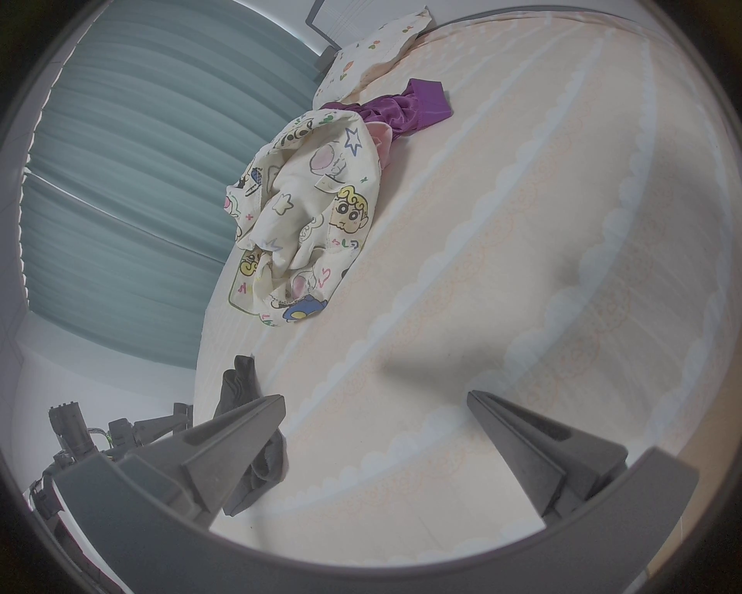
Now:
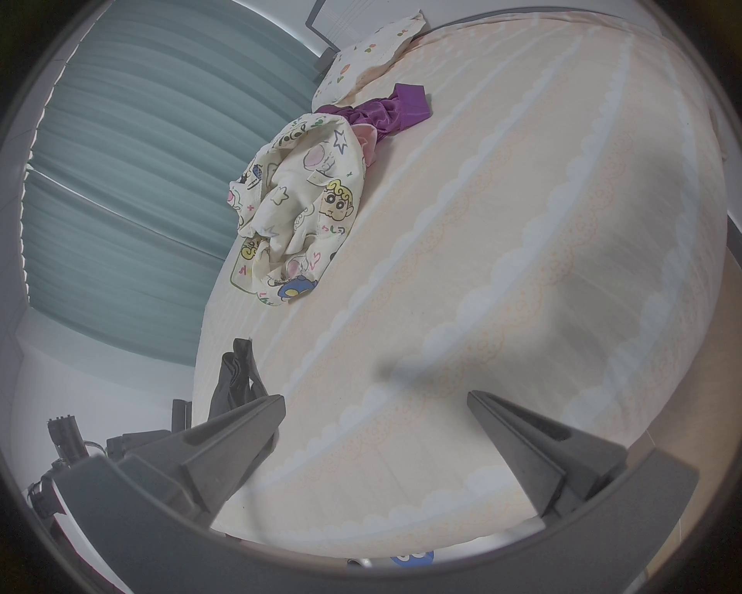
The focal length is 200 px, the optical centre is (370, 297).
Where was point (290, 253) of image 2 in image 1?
[295, 267]
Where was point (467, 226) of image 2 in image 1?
[512, 251]
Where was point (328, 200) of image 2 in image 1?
[340, 210]
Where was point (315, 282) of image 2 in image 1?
[325, 302]
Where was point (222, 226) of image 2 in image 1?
[221, 229]
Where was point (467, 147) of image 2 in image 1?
[502, 154]
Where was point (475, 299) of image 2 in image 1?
[526, 345]
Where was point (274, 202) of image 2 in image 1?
[276, 211]
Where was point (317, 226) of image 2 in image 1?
[327, 240]
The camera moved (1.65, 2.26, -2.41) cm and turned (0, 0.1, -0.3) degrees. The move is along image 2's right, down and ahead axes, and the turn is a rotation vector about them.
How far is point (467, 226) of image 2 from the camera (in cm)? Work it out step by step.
In image 1: (512, 251)
Lens distortion: too large to triangulate
Estimated depth ≈ 12.4 cm
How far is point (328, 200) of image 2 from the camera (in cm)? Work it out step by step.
In image 1: (340, 210)
Lens distortion: too large to triangulate
Estimated depth ≈ 19.1 cm
